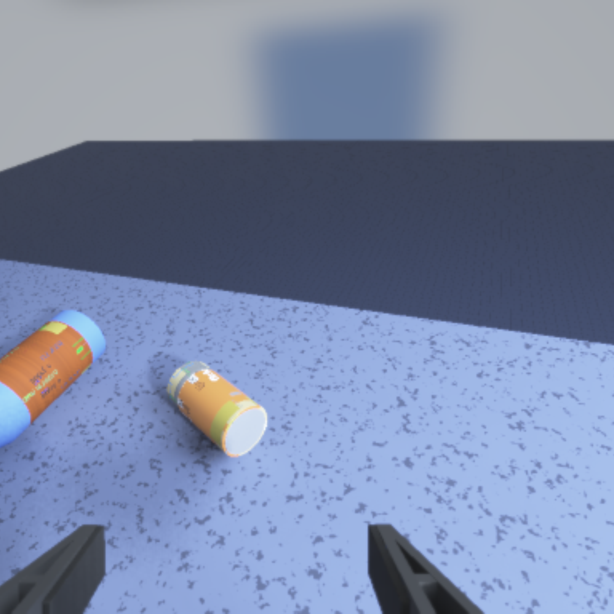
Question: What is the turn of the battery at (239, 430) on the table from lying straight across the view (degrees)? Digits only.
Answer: 45

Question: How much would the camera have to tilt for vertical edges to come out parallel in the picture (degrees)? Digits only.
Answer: 32

